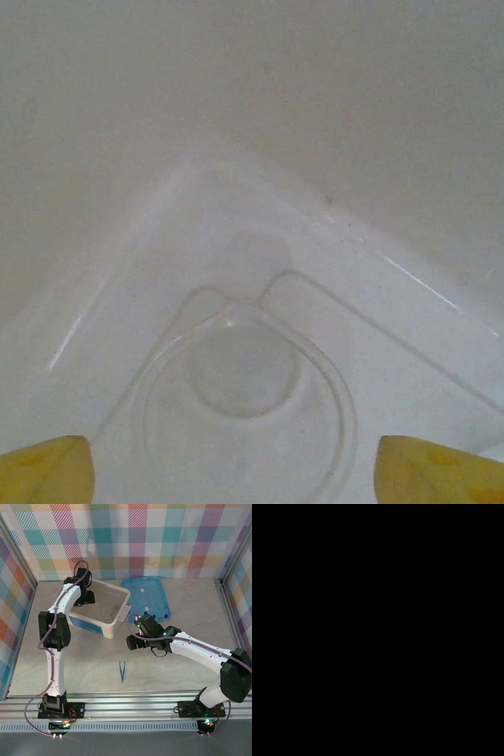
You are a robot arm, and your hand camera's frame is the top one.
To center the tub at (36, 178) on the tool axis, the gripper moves 6.7 cm to the left and 3.6 cm up.
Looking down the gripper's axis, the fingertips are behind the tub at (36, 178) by 9.1 cm.
